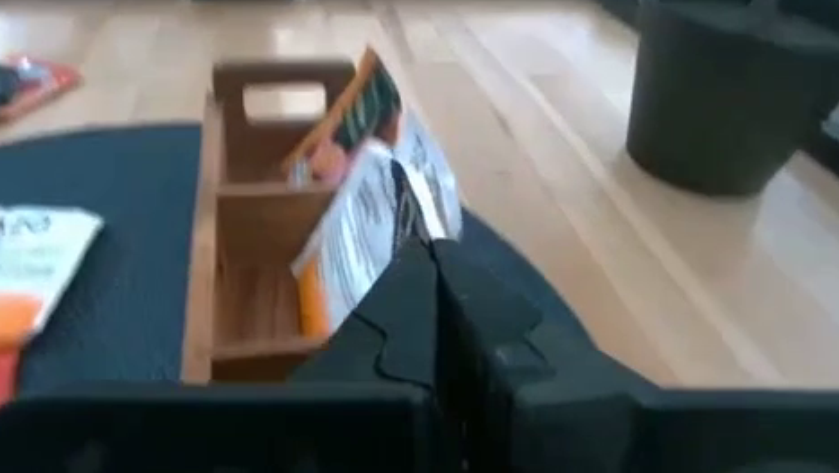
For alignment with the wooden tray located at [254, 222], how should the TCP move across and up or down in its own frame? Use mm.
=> Left 56 mm, down 41 mm
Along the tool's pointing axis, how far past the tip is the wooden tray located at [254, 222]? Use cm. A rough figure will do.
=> 12 cm
